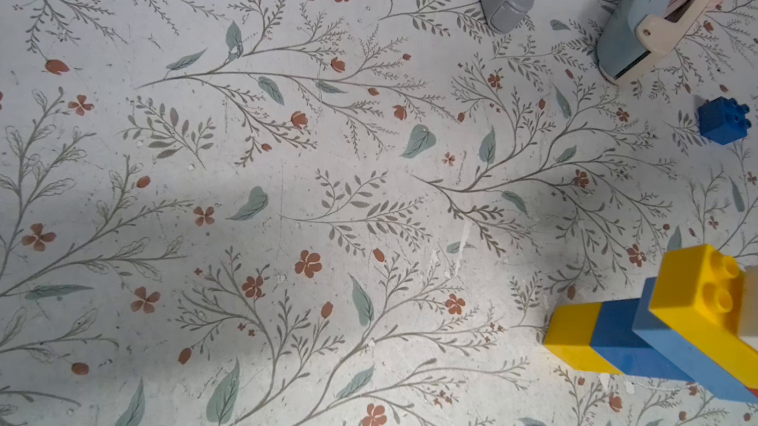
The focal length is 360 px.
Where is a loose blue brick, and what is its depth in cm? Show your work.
Position in the image: (722, 120)
Edge pixels: (722, 97), (725, 144)
Size in pixels = sqrt((725 - 722)^2 + (144 - 97)^2) = 47 px
Real size: about 4.4 cm
Distance from the camera = focal length * real size / size in pixels = 360 * 4.4 / 47 = 33.7 cm
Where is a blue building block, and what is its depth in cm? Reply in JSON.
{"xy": [655, 343], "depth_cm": 18.6}
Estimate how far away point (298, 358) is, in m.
0.214
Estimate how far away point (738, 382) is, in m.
0.172
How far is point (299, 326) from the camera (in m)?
0.218
